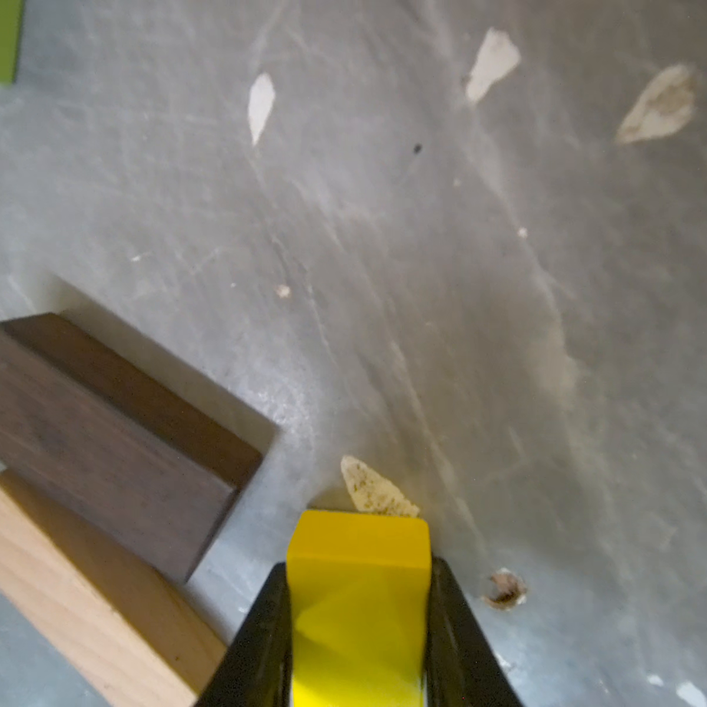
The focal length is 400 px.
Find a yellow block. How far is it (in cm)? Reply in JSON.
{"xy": [360, 561], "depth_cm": 7.7}
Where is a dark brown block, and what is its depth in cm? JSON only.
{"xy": [121, 450], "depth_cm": 8.2}
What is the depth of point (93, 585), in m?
0.094
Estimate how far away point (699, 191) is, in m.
0.069
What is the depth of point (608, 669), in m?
0.095
